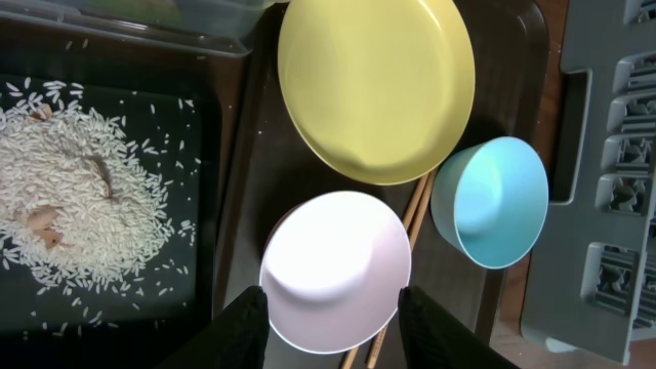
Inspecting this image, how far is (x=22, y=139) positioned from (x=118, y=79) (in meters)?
0.064

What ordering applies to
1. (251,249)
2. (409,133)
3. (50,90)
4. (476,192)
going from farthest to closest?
(476,192) > (409,133) > (251,249) > (50,90)

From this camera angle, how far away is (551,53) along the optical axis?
1.232ft

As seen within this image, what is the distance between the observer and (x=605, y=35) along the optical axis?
346 mm

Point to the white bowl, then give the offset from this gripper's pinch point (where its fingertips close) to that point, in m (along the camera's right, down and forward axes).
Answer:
(333, 272), offset (0.003, 0.041, 0.191)

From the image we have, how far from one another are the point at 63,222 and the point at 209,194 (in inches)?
3.40

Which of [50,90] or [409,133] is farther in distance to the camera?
[409,133]

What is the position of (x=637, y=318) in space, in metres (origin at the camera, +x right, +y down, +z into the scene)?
(0.314, 0.137, 0.339)

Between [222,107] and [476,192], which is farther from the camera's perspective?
[476,192]

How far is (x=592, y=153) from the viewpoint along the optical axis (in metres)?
0.347

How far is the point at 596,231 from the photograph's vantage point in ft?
1.103

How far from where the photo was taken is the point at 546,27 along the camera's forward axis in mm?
346

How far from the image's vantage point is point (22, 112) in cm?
19.6

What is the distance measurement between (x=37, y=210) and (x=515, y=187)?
0.387 metres

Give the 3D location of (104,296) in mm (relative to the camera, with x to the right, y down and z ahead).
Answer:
(-152, 75, 221)

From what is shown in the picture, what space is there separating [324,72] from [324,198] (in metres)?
0.104

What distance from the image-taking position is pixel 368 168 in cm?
28.9

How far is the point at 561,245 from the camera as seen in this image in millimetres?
363
